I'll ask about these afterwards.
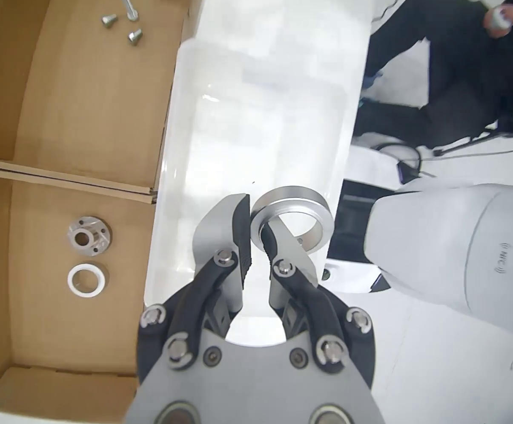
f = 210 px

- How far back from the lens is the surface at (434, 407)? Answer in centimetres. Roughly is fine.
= 163
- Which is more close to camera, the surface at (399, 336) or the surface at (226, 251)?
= surface at (226, 251)
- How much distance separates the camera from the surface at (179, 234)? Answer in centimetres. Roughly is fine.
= 31
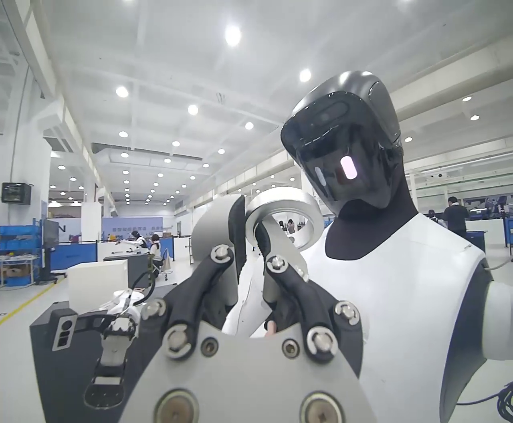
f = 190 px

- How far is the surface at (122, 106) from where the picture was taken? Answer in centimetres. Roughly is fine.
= 461
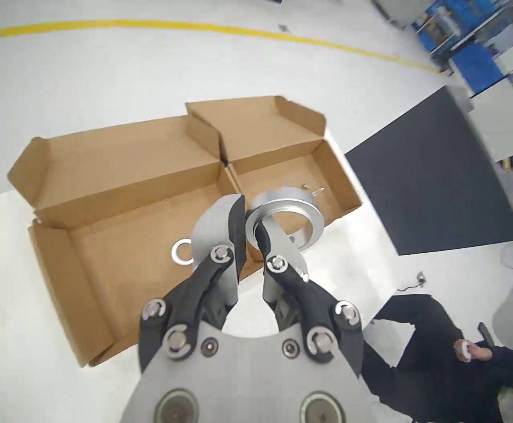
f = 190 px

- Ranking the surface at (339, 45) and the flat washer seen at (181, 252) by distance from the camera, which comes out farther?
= surface at (339, 45)
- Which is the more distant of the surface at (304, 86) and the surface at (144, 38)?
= surface at (304, 86)
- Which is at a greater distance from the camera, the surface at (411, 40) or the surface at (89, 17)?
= surface at (411, 40)
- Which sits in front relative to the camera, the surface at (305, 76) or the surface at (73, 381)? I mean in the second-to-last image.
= surface at (73, 381)
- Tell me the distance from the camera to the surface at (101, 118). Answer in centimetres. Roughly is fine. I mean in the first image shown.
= 27
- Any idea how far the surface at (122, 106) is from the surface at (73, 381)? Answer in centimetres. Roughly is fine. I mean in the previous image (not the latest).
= 576
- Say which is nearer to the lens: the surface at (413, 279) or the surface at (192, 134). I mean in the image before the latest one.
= surface at (413, 279)
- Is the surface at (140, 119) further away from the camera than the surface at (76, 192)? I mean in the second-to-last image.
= no
